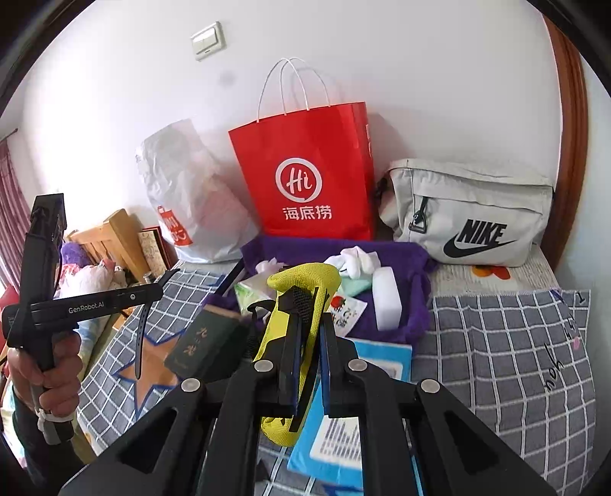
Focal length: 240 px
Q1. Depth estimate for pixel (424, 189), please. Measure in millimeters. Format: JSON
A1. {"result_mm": 338}

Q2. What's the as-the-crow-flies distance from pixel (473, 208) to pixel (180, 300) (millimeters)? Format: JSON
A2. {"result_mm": 589}

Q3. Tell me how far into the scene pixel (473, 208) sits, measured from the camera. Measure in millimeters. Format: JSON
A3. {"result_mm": 306}

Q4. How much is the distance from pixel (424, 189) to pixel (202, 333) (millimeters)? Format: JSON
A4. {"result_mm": 399}

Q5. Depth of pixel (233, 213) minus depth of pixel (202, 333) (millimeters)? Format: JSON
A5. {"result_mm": 182}

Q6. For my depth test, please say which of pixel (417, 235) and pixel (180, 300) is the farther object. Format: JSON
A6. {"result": "pixel (180, 300)"}

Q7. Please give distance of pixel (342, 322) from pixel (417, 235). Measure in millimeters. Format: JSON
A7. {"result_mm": 196}

